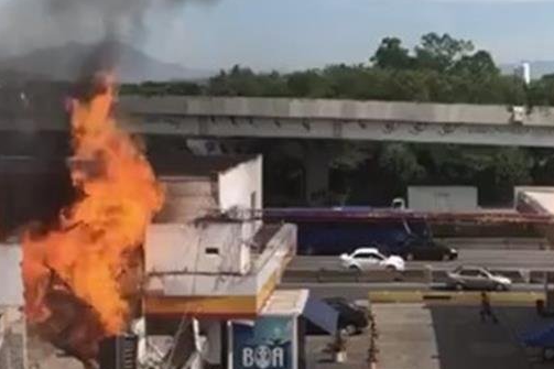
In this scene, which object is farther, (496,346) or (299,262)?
(299,262)

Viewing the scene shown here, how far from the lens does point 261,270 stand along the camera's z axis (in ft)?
124

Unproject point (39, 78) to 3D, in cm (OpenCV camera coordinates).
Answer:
(-844, -375, 4464)

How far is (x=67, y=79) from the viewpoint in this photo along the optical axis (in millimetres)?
43842

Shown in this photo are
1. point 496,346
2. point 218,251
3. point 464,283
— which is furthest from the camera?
point 464,283

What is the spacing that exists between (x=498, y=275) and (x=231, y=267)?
86.9 ft

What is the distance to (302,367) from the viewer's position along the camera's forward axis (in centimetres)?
3878

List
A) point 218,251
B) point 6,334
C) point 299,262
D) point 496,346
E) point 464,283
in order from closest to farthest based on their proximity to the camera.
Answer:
point 6,334
point 218,251
point 496,346
point 464,283
point 299,262

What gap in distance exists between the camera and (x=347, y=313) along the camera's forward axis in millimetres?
46410

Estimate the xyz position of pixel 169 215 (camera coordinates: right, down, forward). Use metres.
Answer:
(-3.30, 0.94, 38.56)

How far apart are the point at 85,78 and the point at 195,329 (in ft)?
36.6

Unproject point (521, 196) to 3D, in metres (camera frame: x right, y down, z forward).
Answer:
(9.59, 0.47, 49.67)

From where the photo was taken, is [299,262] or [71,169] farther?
[299,262]

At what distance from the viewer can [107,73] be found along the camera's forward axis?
43.3 m

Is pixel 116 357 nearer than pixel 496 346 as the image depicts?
Yes

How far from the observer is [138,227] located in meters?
37.2

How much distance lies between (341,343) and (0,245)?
1500cm

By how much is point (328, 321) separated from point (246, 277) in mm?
5984

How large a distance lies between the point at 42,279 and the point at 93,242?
75.4 inches

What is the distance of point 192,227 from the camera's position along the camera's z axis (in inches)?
1461

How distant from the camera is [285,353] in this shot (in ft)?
124

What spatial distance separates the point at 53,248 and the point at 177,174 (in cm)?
552

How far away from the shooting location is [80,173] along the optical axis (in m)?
38.6
